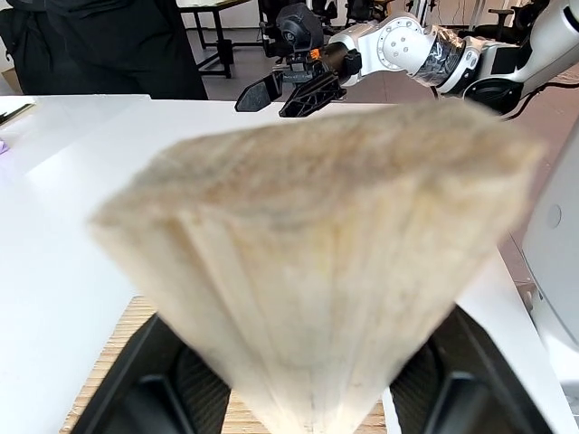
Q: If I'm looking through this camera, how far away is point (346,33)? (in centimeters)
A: It's about 35.3 centimeters away.
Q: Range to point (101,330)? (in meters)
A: 0.272 meters.
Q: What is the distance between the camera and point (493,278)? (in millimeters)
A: Point (493,278) sits about 299 millimeters away.
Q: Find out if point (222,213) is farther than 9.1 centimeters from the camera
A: No
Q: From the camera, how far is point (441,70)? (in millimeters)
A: I'd say 367 millimeters.
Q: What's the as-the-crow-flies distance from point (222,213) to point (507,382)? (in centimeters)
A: Roughly 6.2 centimeters in a straight line.
